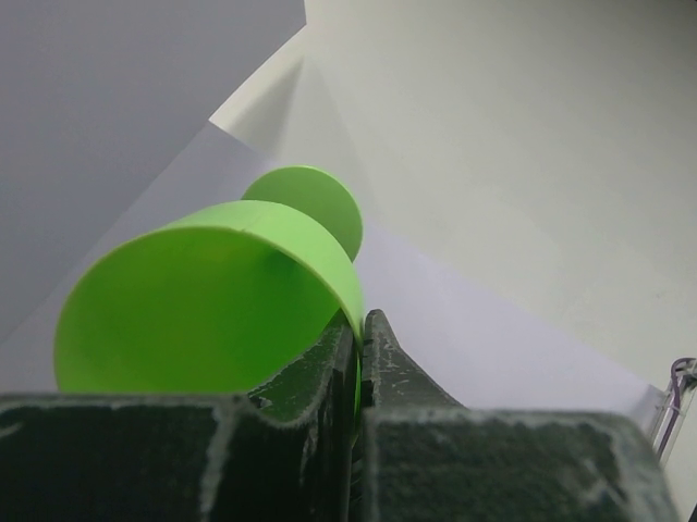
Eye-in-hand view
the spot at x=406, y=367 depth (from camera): 9.7 cm.
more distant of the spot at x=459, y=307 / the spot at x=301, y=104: The spot at x=301, y=104.
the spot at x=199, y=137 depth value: 97.7 cm.
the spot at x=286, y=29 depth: 104.7 cm.
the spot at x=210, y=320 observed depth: 17.8 cm.
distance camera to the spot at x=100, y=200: 85.0 cm.
